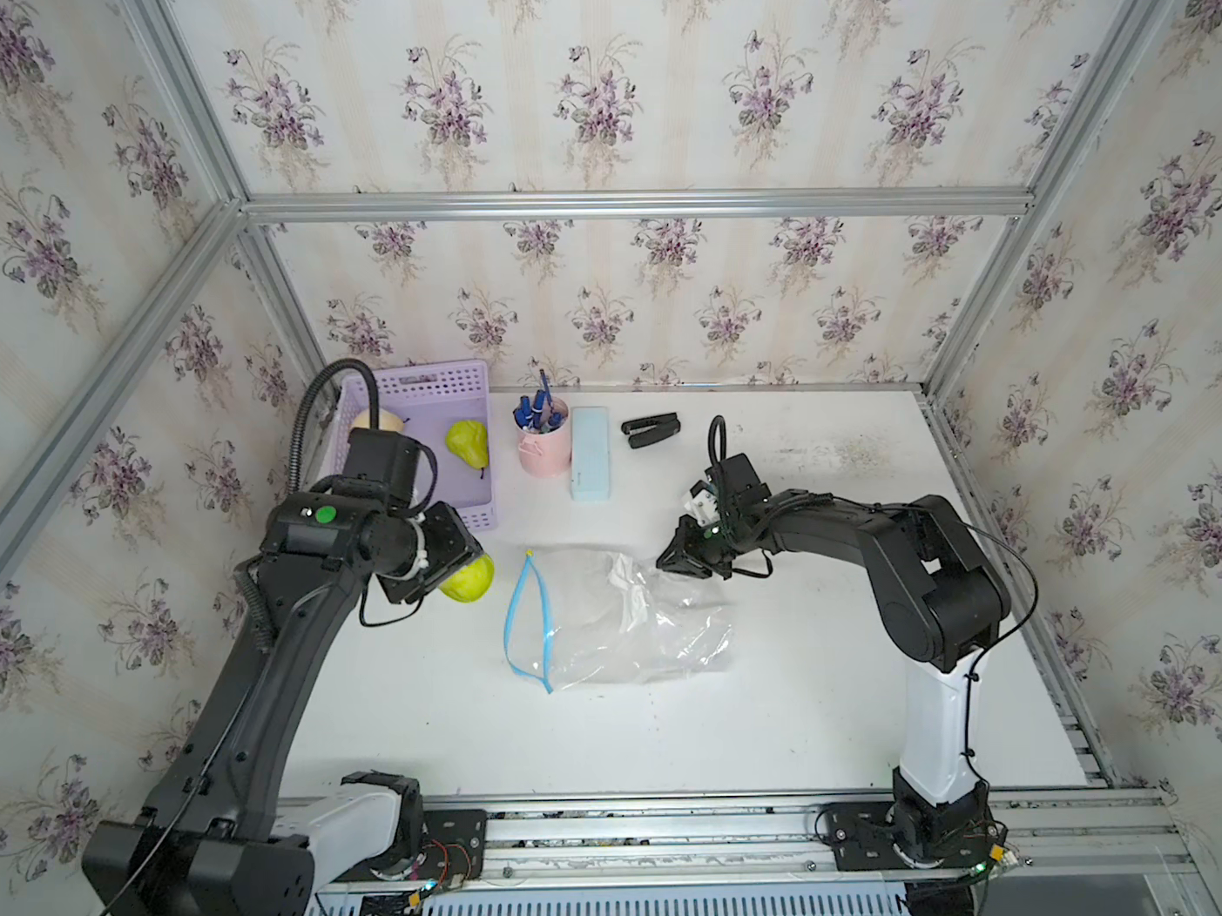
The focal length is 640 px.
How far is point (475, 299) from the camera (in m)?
1.122
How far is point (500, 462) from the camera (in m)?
1.140
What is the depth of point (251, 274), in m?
1.011
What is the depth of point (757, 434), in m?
1.160
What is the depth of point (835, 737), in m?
0.829
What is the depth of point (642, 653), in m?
0.848
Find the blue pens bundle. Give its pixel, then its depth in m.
(540, 414), 1.076 m
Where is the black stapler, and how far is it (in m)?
(651, 428), 1.139 m
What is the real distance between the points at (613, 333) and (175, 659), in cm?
82.9
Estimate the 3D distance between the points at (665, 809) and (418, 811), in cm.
29.6
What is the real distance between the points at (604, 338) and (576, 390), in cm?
13.2
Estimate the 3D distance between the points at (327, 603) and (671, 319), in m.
0.842
